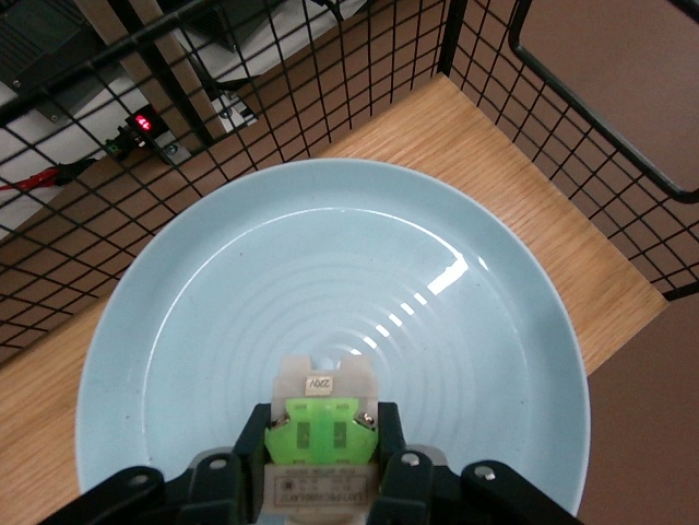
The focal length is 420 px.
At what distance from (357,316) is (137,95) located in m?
0.363

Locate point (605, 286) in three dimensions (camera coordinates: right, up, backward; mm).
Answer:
(111, -8, -184)

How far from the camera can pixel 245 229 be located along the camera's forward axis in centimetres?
18.7

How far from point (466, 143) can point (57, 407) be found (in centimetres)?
21.7

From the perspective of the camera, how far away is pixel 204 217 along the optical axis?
17.6 centimetres

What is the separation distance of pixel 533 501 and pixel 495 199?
135mm

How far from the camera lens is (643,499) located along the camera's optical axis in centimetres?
30.4

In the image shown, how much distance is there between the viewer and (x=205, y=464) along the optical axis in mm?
116

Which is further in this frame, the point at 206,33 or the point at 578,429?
the point at 206,33

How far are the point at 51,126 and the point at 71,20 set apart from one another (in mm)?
98

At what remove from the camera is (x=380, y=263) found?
0.617 feet

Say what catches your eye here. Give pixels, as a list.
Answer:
- red button (143,123)

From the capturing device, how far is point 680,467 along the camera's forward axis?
310 millimetres

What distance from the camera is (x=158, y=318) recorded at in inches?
6.89

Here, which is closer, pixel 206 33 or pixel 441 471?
pixel 441 471

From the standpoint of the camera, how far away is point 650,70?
0.414m

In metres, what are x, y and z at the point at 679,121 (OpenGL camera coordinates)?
(0.308, 0.137, -0.396)

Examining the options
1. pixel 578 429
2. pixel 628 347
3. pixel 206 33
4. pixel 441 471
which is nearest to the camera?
pixel 441 471
